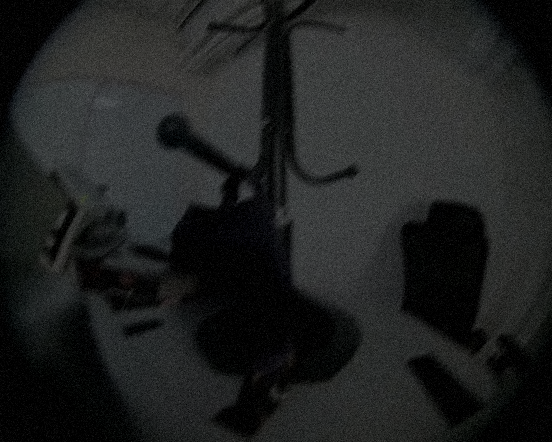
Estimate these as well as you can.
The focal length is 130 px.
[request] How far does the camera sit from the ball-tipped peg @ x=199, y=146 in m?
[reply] 0.087 meters
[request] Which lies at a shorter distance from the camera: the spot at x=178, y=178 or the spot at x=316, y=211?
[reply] The spot at x=316, y=211
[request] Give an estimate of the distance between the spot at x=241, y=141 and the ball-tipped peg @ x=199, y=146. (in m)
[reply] 1.134 meters
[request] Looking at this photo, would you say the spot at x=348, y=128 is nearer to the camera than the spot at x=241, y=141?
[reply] Yes
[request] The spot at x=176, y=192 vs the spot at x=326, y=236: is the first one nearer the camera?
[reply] No
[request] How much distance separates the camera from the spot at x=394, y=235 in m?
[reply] 0.560 meters
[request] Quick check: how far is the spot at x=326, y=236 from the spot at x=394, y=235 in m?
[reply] 0.389 meters
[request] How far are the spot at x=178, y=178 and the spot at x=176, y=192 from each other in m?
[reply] 0.164 meters
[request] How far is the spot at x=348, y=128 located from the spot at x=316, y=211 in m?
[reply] 0.527 meters
